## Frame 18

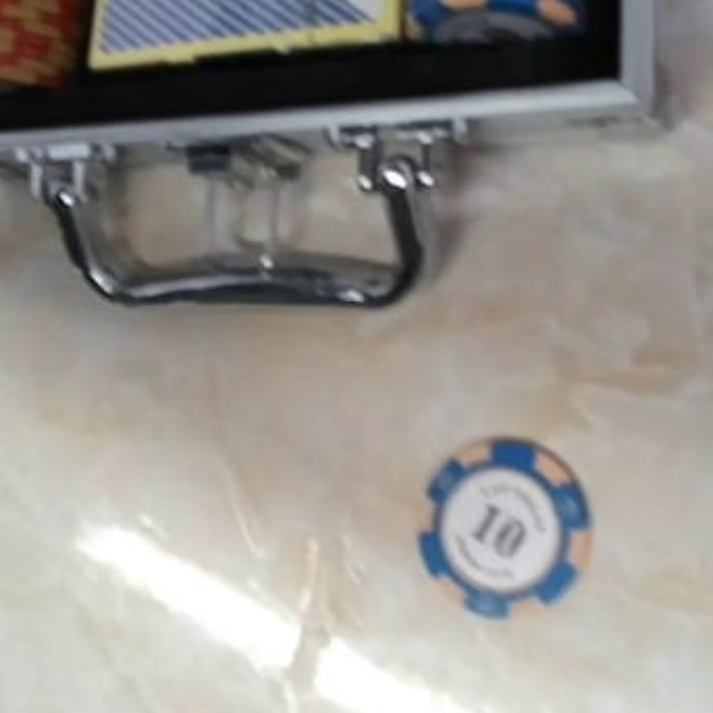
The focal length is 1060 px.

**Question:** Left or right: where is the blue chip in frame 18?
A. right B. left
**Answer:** A.

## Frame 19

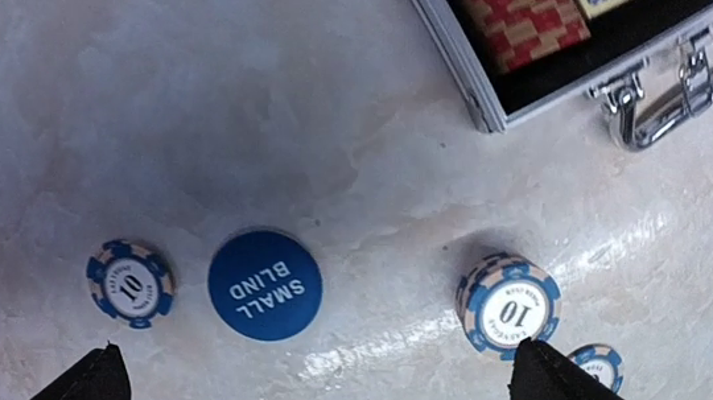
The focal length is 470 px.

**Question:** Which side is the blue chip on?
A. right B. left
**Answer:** B.

